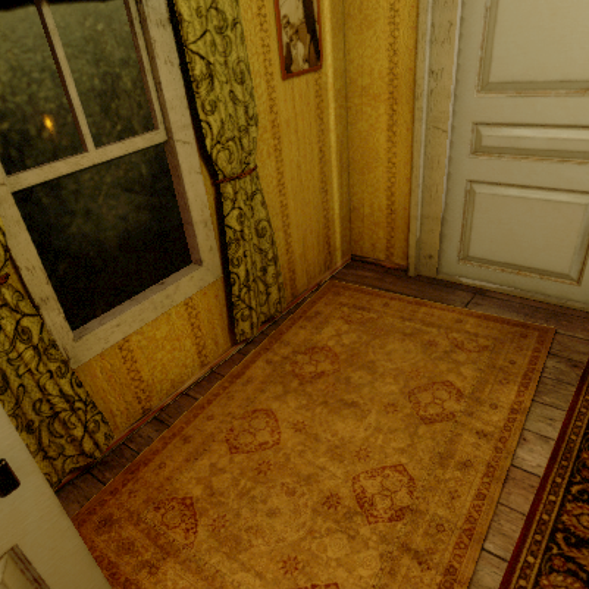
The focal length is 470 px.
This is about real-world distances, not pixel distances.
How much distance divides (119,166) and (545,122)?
2.45 meters

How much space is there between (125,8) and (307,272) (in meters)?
2.06

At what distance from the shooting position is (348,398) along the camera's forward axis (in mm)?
2666

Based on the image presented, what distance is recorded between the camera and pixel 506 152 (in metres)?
3.13

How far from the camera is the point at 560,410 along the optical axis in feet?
8.10

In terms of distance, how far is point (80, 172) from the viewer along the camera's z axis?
2.14 meters

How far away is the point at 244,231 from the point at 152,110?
2.60ft

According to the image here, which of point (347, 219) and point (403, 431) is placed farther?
point (347, 219)

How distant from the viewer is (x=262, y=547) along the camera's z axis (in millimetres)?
1931

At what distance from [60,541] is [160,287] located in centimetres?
147

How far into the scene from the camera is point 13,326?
182cm

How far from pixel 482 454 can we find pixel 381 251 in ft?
6.77

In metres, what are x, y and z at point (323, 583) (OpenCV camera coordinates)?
(0.11, 1.14, 1.78)

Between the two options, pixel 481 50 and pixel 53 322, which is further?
pixel 481 50

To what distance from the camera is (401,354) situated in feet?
9.73

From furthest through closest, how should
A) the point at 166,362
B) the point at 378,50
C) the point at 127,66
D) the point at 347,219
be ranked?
the point at 347,219 > the point at 378,50 > the point at 166,362 > the point at 127,66

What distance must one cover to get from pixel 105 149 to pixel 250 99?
0.84 metres

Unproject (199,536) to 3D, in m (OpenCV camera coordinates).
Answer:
(-0.42, 1.08, 1.99)

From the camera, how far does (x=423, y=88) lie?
3143 mm

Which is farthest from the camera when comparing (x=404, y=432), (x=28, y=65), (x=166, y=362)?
(x=166, y=362)

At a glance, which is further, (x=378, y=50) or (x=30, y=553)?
(x=378, y=50)

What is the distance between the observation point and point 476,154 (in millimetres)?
3244

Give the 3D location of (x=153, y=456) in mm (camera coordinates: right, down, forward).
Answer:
(-751, 866, 2423)
